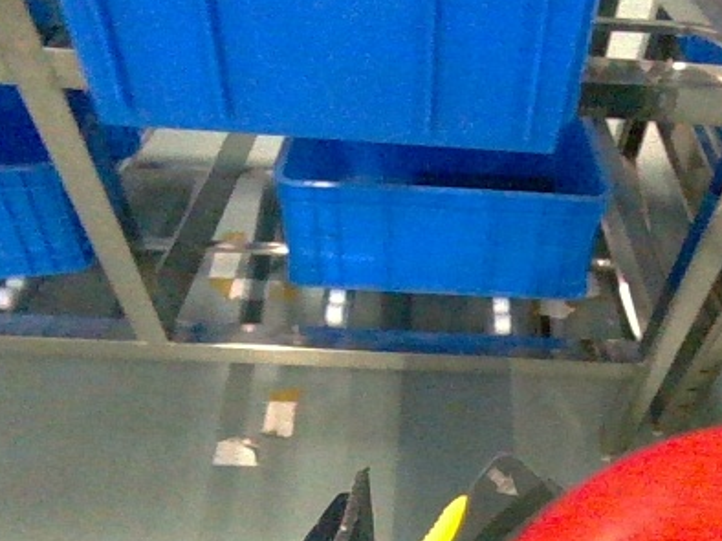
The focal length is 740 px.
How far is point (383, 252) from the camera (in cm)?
97.6
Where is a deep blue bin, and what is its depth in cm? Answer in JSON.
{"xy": [378, 217], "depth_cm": 93.8}
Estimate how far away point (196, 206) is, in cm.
107.1
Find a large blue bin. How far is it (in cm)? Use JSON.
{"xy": [374, 21], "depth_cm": 45.1}
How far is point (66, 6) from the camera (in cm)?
45.2
